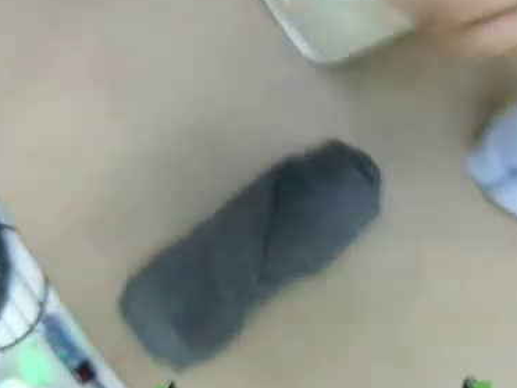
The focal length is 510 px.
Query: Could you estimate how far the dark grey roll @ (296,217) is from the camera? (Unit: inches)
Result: 13 in
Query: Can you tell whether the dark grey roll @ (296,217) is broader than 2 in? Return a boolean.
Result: true
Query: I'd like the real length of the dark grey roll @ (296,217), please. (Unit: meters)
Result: 0.20 m
